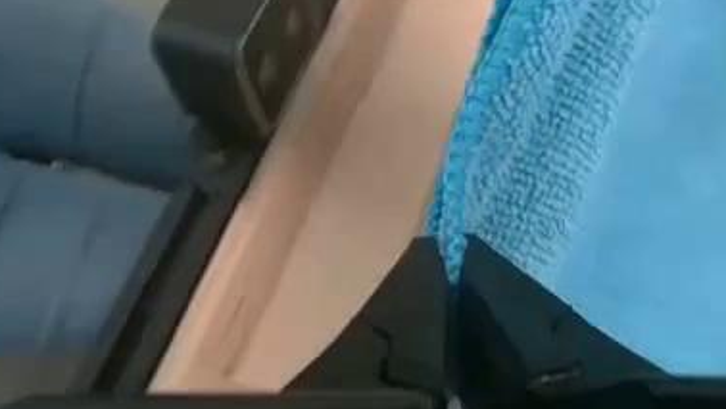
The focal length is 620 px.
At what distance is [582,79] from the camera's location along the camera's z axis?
15.4 centimetres

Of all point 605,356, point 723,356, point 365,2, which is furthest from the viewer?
point 365,2

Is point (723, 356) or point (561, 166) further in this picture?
point (723, 356)

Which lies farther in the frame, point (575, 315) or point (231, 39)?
point (231, 39)

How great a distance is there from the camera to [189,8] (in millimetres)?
159

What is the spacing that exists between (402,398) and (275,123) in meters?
0.17

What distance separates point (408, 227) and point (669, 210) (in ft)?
0.27

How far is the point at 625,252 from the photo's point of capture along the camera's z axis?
0.19 metres

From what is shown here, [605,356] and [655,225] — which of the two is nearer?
[605,356]

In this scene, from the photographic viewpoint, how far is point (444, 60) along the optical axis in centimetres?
21.6

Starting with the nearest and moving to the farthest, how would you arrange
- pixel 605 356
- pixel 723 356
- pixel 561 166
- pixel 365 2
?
1. pixel 605 356
2. pixel 561 166
3. pixel 723 356
4. pixel 365 2

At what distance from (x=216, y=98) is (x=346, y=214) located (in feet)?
0.17

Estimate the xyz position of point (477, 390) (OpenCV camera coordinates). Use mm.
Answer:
(15, 24, 82)

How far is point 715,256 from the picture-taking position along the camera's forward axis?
193 millimetres

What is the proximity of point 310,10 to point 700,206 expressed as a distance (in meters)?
0.14

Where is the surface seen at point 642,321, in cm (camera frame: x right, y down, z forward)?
(8.2, 3.4, 18.4)

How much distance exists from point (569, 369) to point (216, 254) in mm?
144

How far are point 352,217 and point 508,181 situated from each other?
66 millimetres

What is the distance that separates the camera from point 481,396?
0.08 metres

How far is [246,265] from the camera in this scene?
19.0 cm

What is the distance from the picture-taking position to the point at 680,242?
0.631ft

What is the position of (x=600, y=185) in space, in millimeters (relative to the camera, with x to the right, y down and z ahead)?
(74, -6, 192)

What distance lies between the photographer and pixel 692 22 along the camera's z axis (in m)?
0.21
